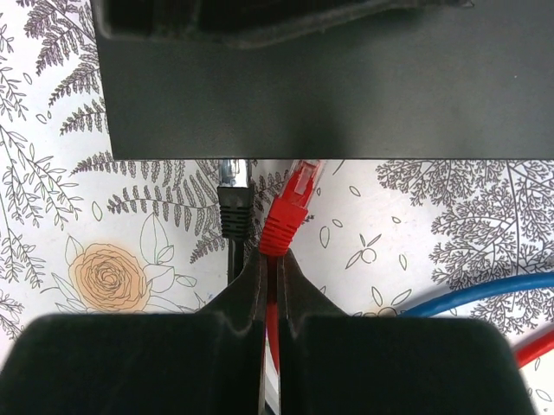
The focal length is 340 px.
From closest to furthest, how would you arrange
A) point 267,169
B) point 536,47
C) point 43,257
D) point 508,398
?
point 508,398
point 536,47
point 267,169
point 43,257

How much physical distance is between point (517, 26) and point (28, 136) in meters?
0.19

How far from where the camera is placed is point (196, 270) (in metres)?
0.16

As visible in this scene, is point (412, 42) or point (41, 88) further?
point (41, 88)

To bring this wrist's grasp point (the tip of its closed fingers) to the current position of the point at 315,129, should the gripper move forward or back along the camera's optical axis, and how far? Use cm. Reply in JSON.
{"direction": "back", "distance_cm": 3.8}

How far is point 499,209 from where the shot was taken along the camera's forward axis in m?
0.14

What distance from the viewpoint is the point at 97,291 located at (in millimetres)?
171

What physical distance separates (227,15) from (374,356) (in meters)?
0.04

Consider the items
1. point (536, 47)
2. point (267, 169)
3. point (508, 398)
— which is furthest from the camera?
point (267, 169)

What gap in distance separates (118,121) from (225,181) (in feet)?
0.14

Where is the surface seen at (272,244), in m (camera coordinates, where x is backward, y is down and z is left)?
(-0.130, 0.013, 0.002)

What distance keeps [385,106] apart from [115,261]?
0.456 ft

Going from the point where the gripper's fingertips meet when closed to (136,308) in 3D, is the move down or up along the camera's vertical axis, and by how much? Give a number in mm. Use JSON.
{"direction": "down", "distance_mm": 30}

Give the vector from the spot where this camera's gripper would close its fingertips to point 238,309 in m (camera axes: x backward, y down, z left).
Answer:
(0.069, 0.004, 0.008)

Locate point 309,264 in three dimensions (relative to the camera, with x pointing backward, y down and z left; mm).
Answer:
(-152, 24, -14)

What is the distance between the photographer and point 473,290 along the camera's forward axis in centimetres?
13.9

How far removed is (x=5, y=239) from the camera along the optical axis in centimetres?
16.8

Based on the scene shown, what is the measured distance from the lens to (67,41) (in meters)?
0.14

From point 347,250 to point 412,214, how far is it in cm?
3.1

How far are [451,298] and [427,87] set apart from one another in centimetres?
8.8

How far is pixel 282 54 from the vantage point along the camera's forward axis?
0.343 feet

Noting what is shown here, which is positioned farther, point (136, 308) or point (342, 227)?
point (136, 308)

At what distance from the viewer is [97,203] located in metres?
0.16

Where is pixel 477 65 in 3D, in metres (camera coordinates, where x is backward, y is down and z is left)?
(-0.100, -0.044, -0.060)

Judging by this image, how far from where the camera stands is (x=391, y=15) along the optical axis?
0.10 metres

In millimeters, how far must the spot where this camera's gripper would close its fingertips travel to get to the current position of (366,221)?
42
